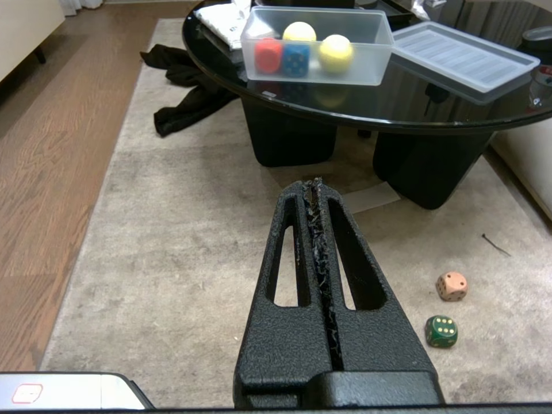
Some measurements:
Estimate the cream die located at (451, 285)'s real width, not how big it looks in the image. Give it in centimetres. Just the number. 6.5
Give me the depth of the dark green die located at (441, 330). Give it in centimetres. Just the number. 71.6
